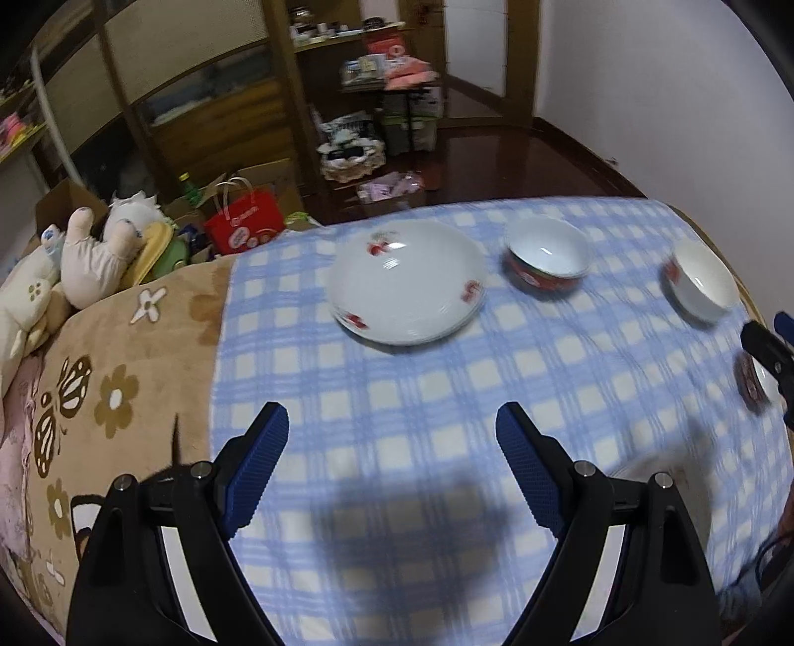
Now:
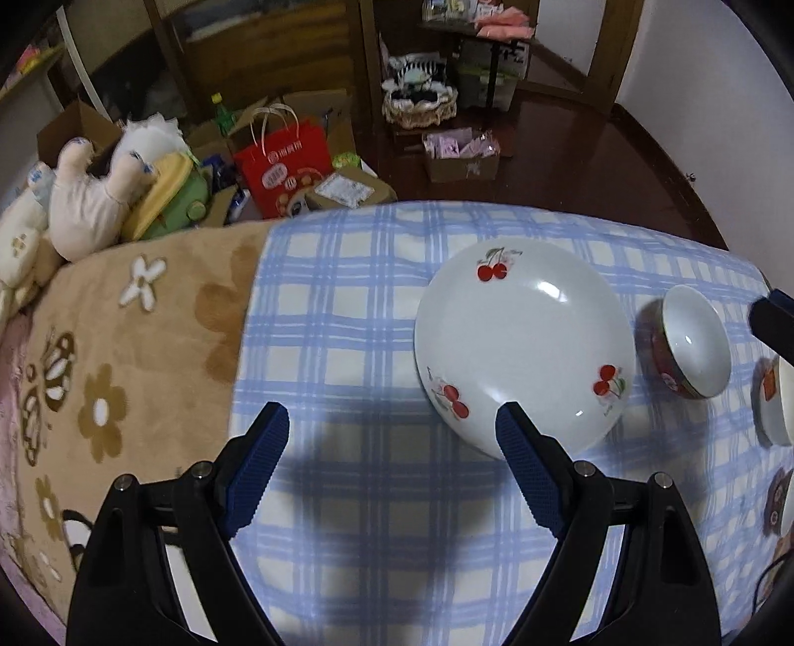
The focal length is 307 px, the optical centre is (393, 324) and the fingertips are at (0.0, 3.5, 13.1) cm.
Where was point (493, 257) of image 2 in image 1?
[378, 239]
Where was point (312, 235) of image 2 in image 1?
[264, 252]
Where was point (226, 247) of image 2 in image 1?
[208, 271]
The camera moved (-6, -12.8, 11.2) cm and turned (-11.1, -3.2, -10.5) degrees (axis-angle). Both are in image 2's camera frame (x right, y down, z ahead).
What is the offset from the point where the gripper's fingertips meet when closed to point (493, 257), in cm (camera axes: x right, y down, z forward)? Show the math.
In image 1: (378, 239)
Lens distortion: small
Without the rotation = (378, 239) rotated by (11.1, 3.2, 10.5) degrees = (417, 171)
Shift in y = 171 - 257 = -86 px
Pixels from centre = 171 - 324 = -153 px
Depth = (focal length · move down - pixels from centre · move ahead) / shift = (307 · (-12.8) - (-153) · 11.2) / (-86) = (-3929.6 - (-1713.6)) / (-86) = -2216 / (-86) = 25.8 cm
Right of the camera ≈ 8.9 cm
Down from the camera ≈ -5.9 cm
From the fingertips = (right, down, depth) - fingertips = (8.9, -5.9, 25.8) - (0.0, 3.5, 13.1) = (8.9, -9.4, 12.7) cm
Is that point where the fingertips would close? no
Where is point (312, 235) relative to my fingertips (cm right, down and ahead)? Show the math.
In image 1: (264, 252)
Lens distortion: too large to triangulate
Depth by eye ≈ 28.1 cm
Right of the camera ≈ -7.8 cm
Down from the camera ≈ -8.5 cm
From the fingertips = (right, down, depth) - fingertips = (-7.8, -8.5, 28.1) - (0.0, 3.5, 13.1) = (-7.8, -12.0, 15.0) cm
Is that point where the fingertips would close? no
